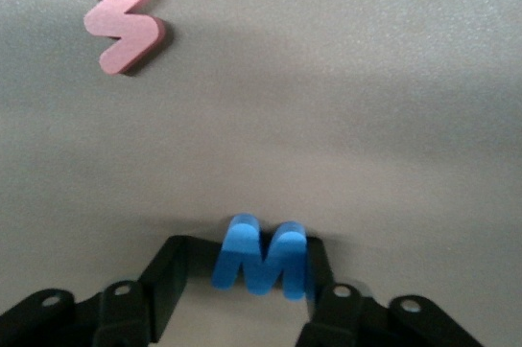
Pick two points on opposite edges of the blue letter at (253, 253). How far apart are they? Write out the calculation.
True size ≈ 3.3 cm
Edge pixels: (221, 249), (305, 262)
Size in the image = √((305 - 221)² + (262 - 249)²) = 85 px
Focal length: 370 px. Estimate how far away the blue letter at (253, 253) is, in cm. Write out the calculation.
Depth = focal length × true size / size in the image = 370 × 3.3 / 85 = 14.4 cm
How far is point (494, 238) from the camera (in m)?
0.15
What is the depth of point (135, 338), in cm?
8.6
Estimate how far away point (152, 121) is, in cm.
14.1
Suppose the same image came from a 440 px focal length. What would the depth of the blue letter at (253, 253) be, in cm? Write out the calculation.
Depth = focal length × true size / size in the image = 440 × 3.3 / 85 = 17.1 cm
